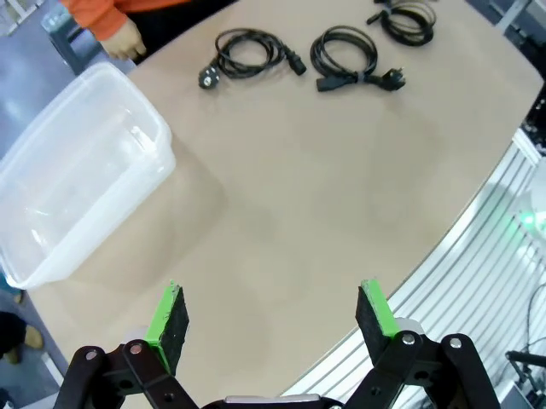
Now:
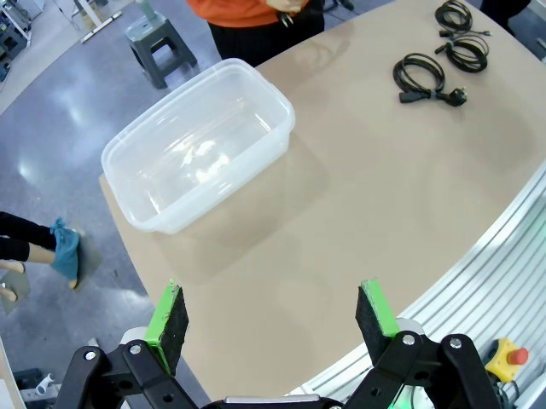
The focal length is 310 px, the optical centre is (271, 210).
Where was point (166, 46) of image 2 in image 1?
[87, 31]
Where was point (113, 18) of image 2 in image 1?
[37, 6]
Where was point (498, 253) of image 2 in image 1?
[449, 256]
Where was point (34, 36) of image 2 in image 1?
out of view
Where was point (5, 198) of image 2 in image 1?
out of view
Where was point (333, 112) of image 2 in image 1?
[232, 112]
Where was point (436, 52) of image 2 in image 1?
[368, 22]
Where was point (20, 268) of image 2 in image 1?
out of view
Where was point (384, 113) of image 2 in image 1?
[296, 108]
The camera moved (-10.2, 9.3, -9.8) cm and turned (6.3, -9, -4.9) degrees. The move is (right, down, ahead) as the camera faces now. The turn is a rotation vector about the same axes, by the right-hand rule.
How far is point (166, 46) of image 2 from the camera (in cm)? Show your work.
In image 1: (87, 31)
Lens distortion: too large to triangulate
Depth: about 201.9 cm
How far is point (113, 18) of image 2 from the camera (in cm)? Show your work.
In image 1: (37, 6)
Lens distortion: too large to triangulate
Depth: about 238.5 cm
